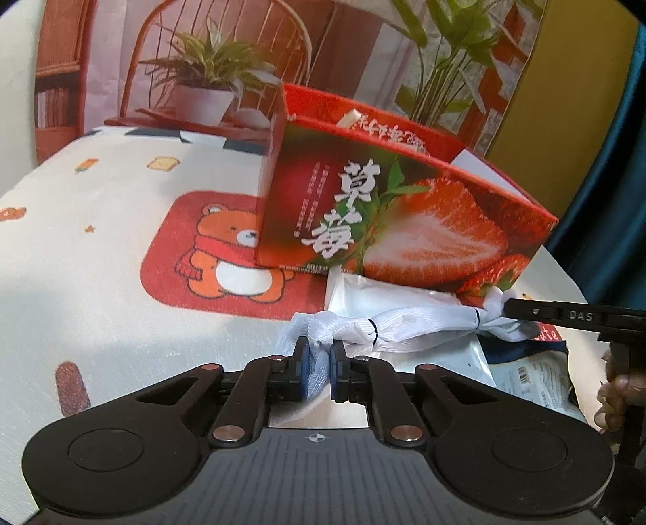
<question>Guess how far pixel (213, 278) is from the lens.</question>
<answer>23.0 cm.</answer>
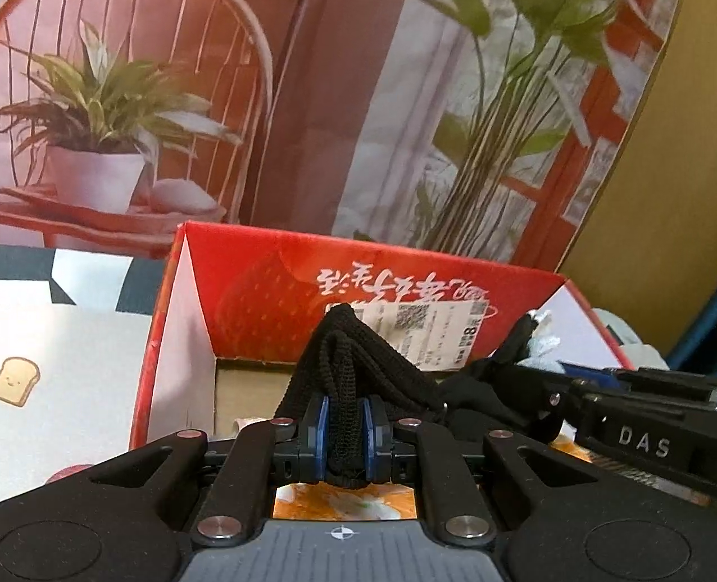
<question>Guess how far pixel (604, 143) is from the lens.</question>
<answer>52.8 cm.</answer>
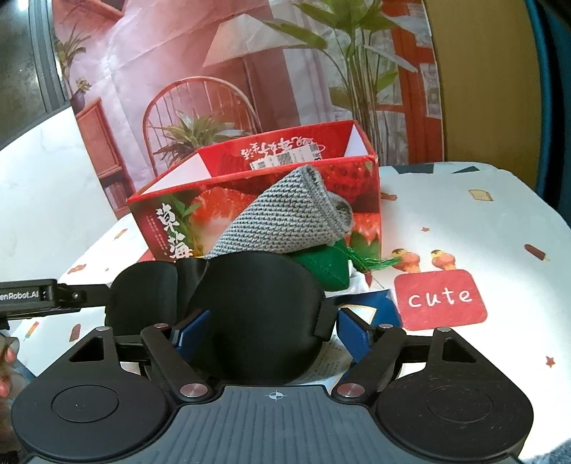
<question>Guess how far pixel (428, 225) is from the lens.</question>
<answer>33.1 cm.</answer>
